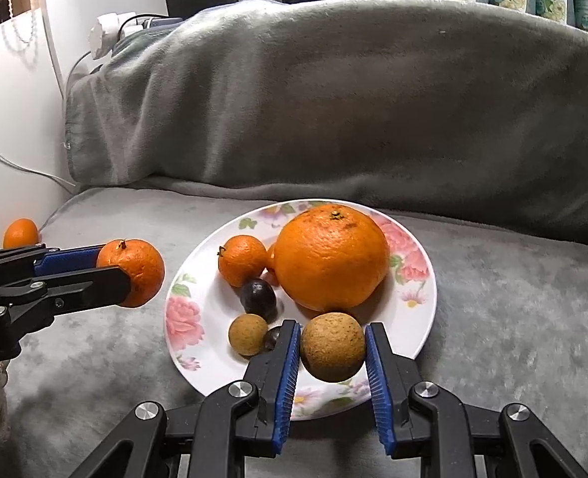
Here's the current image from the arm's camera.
Which one's further back, the brown longan at (249, 334) or the small mandarin at (242, 260)?
Answer: The small mandarin
So which is further, the big orange at (331, 263) or the dark plum at (257, 298)?
Answer: The dark plum
checking depth order, pixel (346, 159) or pixel (443, 78) nearer the camera?
Answer: Pixel (443, 78)
Where along the depth axis is the flowered plate at (187, 331), counting from the camera? Answer in mm.
Answer: 186 millimeters
how far apart pixel (354, 216) and the small mandarin at (242, 260)
Answer in mm.
Answer: 80 millimeters
If you measured straight from the dark plum at (257, 298) to the brown longan at (249, 334) with a ruler, what would you get? Answer in mm.
Answer: 29 millimeters
Which would the camera see as farther away: pixel (128, 354) or pixel (136, 193)?
Answer: Pixel (136, 193)
Give me the depth of pixel (317, 220). Answer in mm.
Answer: 187 millimeters
